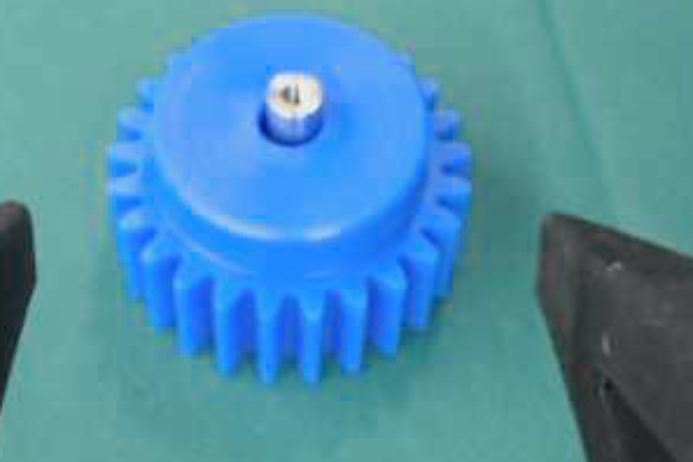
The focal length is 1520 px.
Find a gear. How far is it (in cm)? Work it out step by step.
Position in the image: (290, 171)
Edge pixels: (108, 198), (470, 198)
Apparent span = 470 - 108 = 362 px
True span ≈ 7.8 cm
Depth = focal length × true span / apparent span = 1520 × 7.8 / 362 = 32.8 cm
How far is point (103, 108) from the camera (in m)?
0.37
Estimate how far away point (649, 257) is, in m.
0.14
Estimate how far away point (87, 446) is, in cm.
32.3
